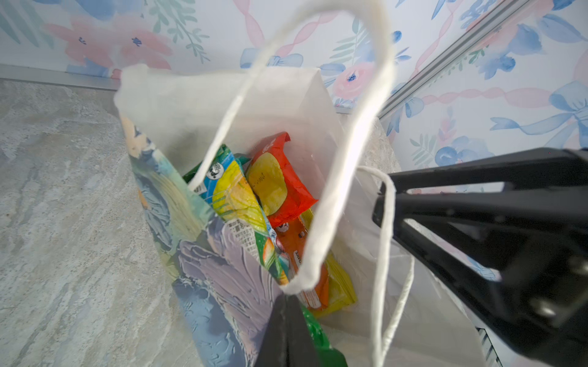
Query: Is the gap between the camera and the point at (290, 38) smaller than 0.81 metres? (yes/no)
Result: Yes
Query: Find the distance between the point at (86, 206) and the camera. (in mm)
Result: 269
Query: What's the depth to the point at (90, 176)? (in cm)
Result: 28.1
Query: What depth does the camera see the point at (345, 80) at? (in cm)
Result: 57.3
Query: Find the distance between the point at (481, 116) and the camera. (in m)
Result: 0.572
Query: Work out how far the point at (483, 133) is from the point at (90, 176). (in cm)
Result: 87.6
